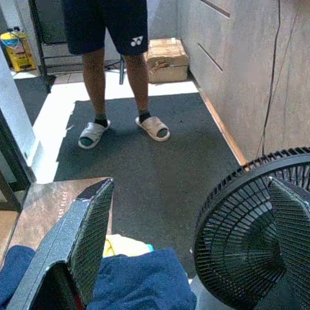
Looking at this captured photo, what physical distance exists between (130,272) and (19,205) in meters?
0.896

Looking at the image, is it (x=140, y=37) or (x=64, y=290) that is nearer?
(x=64, y=290)

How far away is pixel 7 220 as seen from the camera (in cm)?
101.8

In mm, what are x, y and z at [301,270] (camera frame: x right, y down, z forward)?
(47, 37, 84)

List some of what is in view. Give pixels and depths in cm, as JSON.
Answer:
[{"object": "round black fan grille", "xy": [252, 227], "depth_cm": 39.2}]

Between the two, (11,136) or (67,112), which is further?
(67,112)

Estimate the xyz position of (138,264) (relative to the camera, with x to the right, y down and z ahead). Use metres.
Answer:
(-0.020, 0.134, 0.321)

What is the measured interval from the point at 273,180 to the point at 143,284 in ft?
0.818

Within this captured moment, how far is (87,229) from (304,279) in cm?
7.0

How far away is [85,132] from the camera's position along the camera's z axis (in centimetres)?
133.4

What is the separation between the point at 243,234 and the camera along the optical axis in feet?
1.317

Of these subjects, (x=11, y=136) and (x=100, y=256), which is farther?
(x=11, y=136)

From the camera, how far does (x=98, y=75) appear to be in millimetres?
1239

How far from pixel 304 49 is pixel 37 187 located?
1.090 meters

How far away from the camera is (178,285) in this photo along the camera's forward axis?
0.986ft

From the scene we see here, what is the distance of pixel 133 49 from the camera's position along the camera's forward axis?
3.714 ft

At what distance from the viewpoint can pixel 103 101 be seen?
1348 millimetres

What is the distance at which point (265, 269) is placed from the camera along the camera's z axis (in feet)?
1.352
